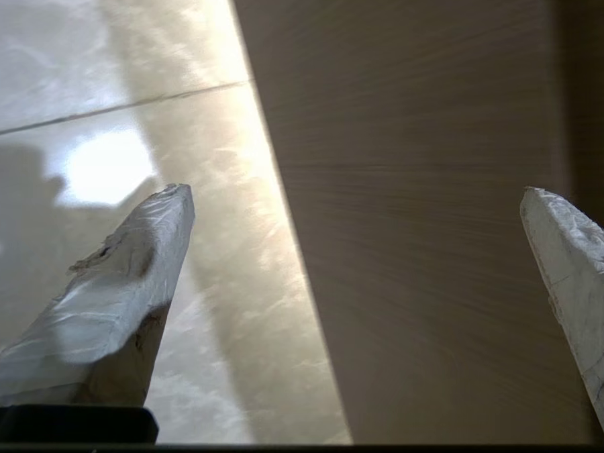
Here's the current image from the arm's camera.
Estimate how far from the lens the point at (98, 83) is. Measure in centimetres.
About 49.0 cm.
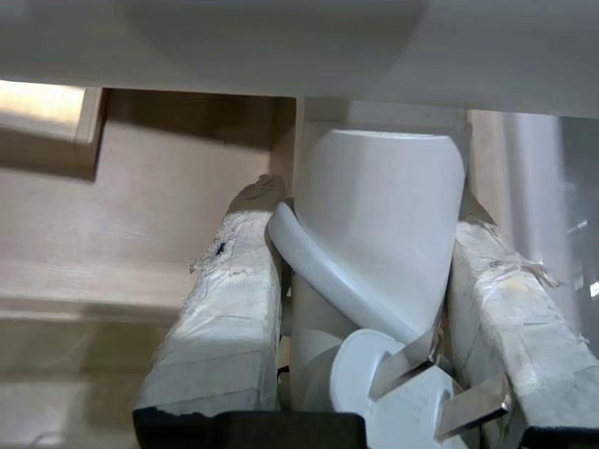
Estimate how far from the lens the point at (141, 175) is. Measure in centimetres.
About 68.5 cm.
